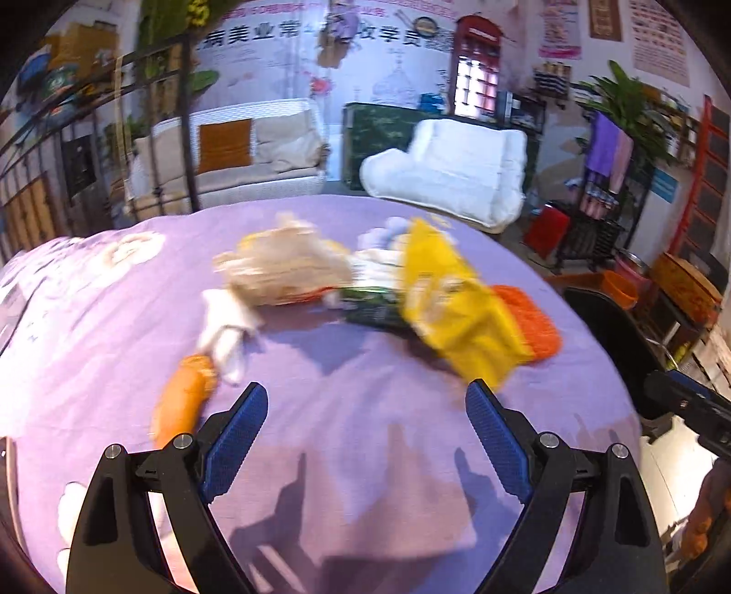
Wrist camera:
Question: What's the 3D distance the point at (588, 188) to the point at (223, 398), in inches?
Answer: 67.9 in.

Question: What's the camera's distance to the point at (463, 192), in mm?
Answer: 1163 mm.

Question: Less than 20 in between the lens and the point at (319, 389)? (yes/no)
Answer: Yes.

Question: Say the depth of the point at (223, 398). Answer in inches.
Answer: 7.1 in.

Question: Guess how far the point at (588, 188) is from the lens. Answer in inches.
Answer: 41.7 in.

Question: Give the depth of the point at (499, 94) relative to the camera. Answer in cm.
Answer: 198.6 cm.

